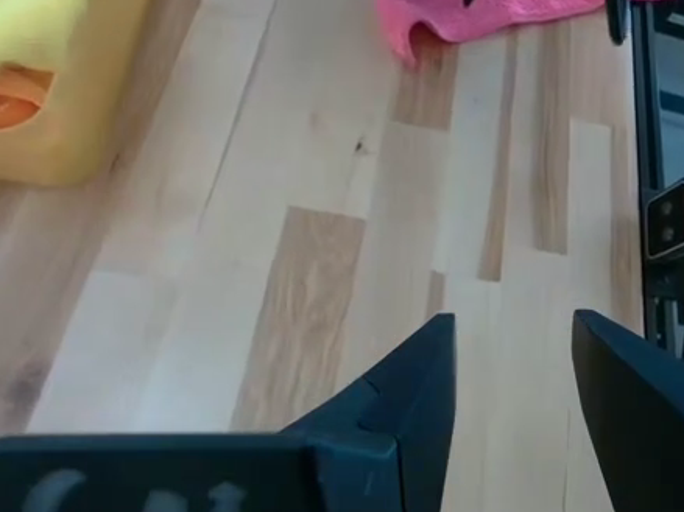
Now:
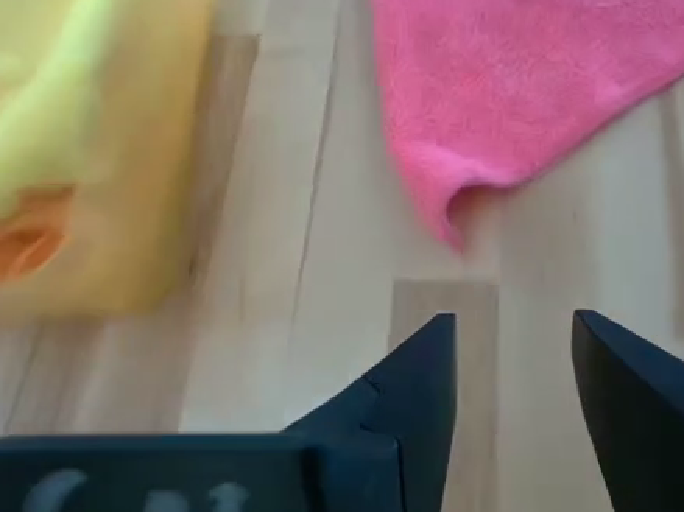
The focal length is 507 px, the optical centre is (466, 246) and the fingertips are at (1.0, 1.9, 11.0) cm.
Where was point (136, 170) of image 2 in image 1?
[93, 72]
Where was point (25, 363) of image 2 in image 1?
out of view
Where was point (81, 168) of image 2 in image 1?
[61, 60]
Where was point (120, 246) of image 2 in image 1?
[73, 128]
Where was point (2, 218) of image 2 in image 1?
out of view
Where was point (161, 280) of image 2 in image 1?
[83, 168]
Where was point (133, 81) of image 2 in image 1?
[101, 2]
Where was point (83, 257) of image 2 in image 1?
[42, 129]
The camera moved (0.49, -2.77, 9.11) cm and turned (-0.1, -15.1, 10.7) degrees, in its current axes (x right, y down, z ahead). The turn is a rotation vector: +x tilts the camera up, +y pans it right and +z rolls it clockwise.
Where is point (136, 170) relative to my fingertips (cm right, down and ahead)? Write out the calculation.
In image 1: (93, 72)
Lens distortion: small
Corrected for the turn = (93, 72) rotated by (0.1, 15.1, -10.7) degrees = (247, 146)
Parallax in x = 247 − 136 = 111 px
Pixels from centre = 247 − 466 = -219 px
Depth = (focal length × move right − pixels from centre × move ahead) / parallax = (507 × 0.49 − (-219) × 9.11) / 111 = (248.43 − (-1995.09)) / 111 = 2243.52 / 111 = 20.2 cm
Right of the camera ≈ -13.3 cm
Down from the camera ≈ -3.1 cm
From the fingertips = (right, down, depth) − fingertips = (-13.3, -3.1, 20.2) − (1.0, 1.9, 11.0) = (-14.3, -5.0, 9.2) cm
Would the fingertips close on that exact spot? no
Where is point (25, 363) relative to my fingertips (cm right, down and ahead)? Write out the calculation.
In image 1: out of view, so can't triangulate
Depth ≈ 22.4 cm
Right of the camera ≈ -19.8 cm
Down from the camera ≈ 5.2 cm
From the fingertips = (right, down, depth) − fingertips = (-19.8, 5.2, 22.4) − (1.0, 1.9, 11.0) = (-20.8, 3.3, 11.4) cm
Would the fingertips close on that exact spot? no
